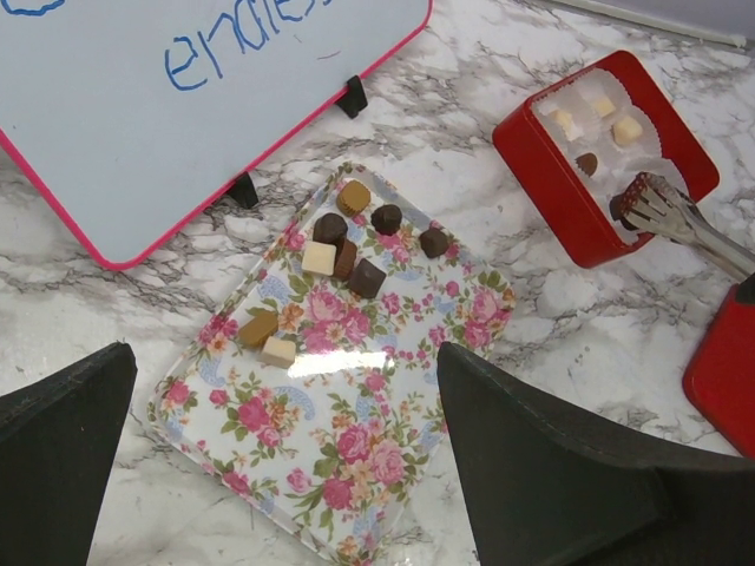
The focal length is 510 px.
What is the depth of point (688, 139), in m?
0.556
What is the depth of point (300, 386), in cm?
42.0
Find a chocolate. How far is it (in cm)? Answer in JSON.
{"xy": [386, 218], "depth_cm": 46.6}
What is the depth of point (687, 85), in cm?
66.6
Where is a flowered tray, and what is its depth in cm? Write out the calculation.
Position in the image: (316, 435)
Endpoints: (245, 498), (432, 259)
Apparent size = sqrt((432 - 245)^2 + (498 - 259)^2) = 303 px
Physical size: about 26.7 cm
Depth = focal length * physical size / apparent size = 510 * 26.7 / 303 = 44.9 cm
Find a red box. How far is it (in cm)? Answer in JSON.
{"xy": [549, 179], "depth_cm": 51.0}
